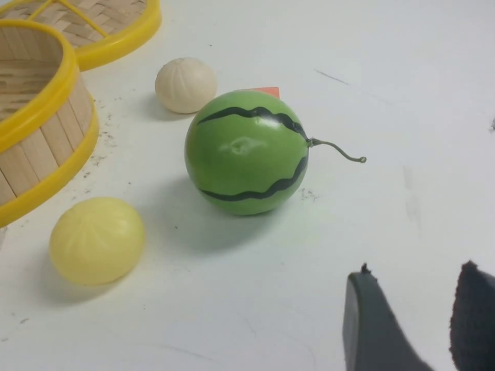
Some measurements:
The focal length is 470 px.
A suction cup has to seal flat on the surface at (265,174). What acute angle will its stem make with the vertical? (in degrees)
80 deg

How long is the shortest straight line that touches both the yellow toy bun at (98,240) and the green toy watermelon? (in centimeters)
3.6 centimetres

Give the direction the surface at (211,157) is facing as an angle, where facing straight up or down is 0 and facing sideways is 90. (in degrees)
59 deg

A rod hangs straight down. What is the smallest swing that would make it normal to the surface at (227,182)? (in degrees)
81 deg

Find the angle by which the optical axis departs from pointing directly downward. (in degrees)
48 deg

